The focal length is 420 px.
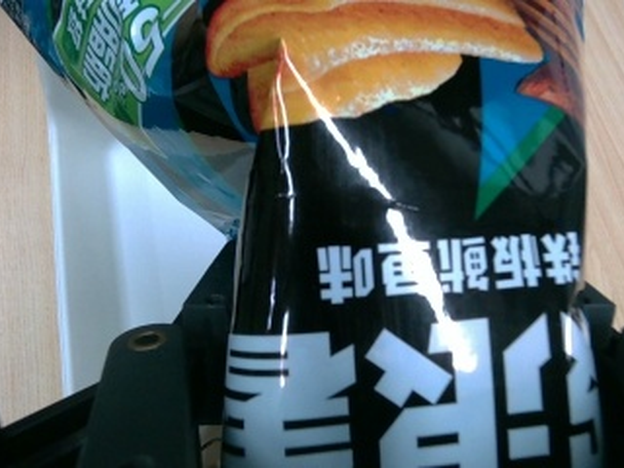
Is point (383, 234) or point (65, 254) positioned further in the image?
point (65, 254)

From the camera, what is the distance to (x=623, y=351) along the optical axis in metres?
0.069

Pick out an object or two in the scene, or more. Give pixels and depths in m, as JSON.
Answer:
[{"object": "chip bag", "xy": [408, 242], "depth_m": 0.057}]

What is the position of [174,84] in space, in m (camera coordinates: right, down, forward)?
(-0.022, -0.024, 0.069)

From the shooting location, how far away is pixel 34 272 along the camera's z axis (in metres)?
0.217

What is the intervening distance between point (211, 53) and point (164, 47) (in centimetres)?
1.1

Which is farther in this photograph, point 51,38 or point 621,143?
point 621,143

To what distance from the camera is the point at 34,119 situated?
243 mm

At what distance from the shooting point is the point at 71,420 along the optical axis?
0.248 feet

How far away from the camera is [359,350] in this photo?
0.057m

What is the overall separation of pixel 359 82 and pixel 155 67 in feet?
0.120

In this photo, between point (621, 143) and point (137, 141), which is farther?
point (621, 143)

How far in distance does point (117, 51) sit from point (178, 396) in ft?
0.197

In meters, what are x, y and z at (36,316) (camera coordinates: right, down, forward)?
(-0.131, 0.040, 0.210)

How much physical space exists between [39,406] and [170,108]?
0.187 m

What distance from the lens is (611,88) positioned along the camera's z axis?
1.032ft

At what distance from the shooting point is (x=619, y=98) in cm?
31.2

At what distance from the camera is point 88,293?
0.203 meters
